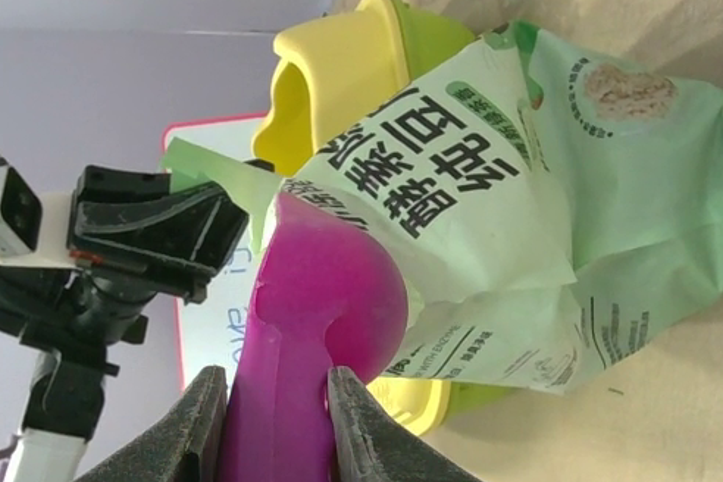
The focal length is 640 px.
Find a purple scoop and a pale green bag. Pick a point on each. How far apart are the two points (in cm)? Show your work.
Purple scoop: at (326, 312), depth ≈ 17.0 cm
Pale green bag: at (578, 188), depth ≈ 28.0 cm
Difference in the image plane ≈ 13.0 cm
Depth difference = 28.0 − 17.0 = 11.0 cm
Straight-line distance = √(difference in the image plane² + depth difference²) = √(13.0² + 11.0²) = 17.0 cm
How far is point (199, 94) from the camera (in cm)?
103.5
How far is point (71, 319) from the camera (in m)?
0.473
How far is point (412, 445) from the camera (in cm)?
9.4
